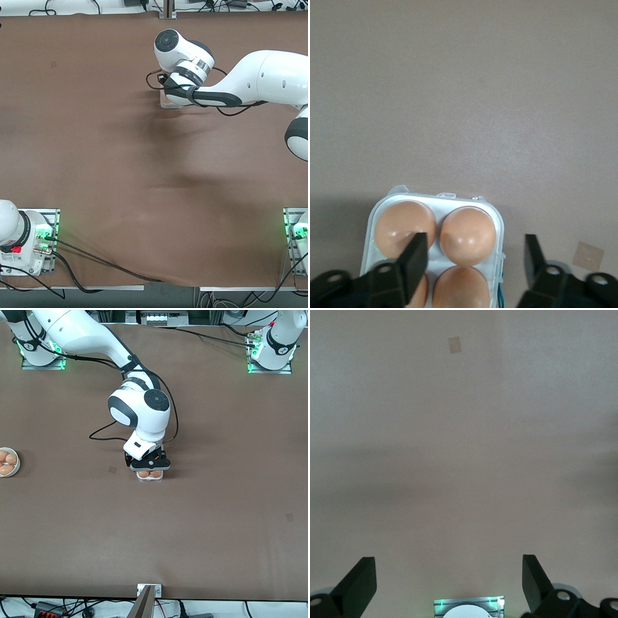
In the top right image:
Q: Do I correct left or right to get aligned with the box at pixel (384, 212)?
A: left
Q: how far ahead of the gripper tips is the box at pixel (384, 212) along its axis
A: 0.7 inches
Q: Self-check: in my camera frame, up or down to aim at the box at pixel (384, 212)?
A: up
